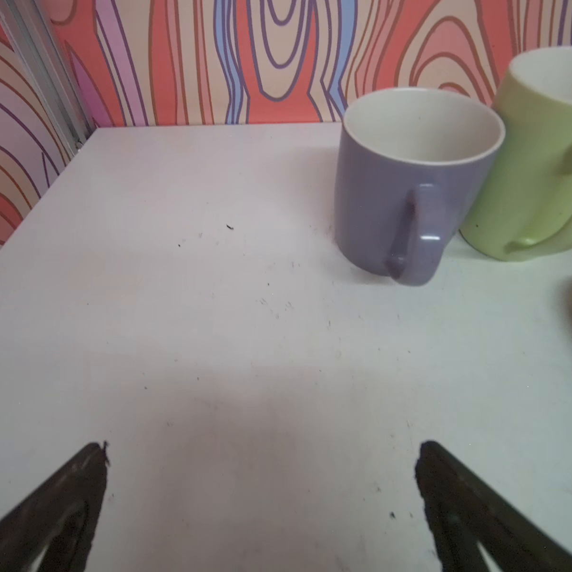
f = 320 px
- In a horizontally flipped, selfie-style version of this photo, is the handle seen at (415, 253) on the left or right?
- Left.
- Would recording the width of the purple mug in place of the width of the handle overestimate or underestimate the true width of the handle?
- Overestimate.
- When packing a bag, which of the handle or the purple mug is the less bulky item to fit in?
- The handle.
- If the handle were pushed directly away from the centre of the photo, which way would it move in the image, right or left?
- Right.
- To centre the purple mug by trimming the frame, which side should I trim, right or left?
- Left.
